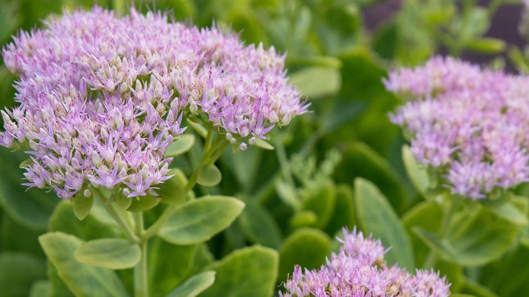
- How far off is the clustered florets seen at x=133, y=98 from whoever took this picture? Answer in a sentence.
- In this image, the depth of the clustered florets seen at x=133, y=98 is roughly 44.6 centimetres.
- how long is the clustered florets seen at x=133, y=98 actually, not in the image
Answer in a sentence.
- The span of the clustered florets seen at x=133, y=98 along its longest direction is 10.1 centimetres.
